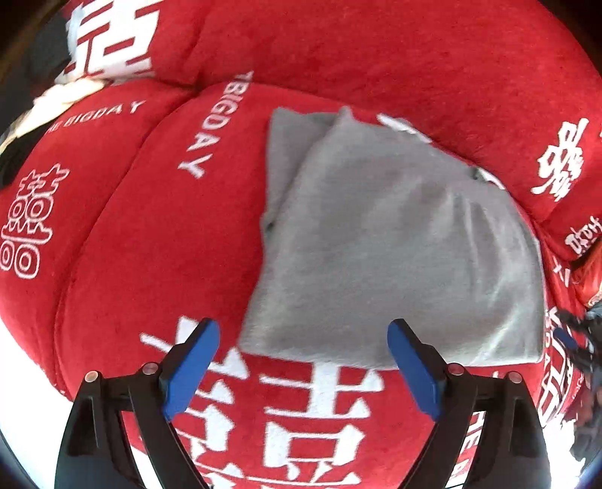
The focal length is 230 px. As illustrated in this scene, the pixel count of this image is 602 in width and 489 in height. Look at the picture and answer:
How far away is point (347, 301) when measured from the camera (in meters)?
0.18

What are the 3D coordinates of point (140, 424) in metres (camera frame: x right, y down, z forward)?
(-0.046, 0.048, 0.040)

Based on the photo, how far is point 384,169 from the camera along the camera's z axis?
0.757 feet

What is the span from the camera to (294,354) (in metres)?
0.16

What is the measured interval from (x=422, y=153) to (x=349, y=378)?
0.949 ft

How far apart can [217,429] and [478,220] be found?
349 mm

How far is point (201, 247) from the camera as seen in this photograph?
179mm

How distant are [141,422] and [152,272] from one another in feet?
0.50

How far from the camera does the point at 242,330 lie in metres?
0.16

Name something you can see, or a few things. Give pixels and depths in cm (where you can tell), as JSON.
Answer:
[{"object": "red backrest cushion", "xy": [376, 56]}, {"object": "red sofa seat cushion", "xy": [150, 233], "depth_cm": 17.8}, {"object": "folded grey fleece garment", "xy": [395, 245], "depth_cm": 19.1}]

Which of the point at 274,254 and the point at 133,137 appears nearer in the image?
the point at 274,254

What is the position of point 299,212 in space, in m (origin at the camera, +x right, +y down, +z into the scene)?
(-0.003, -0.035, 0.185)

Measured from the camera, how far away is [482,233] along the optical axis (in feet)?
0.72

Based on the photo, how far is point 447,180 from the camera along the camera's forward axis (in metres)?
0.26

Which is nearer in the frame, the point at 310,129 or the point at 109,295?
the point at 109,295

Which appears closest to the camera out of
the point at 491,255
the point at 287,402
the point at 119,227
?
the point at 287,402

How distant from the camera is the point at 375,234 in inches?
7.49

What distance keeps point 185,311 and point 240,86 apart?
0.31 m
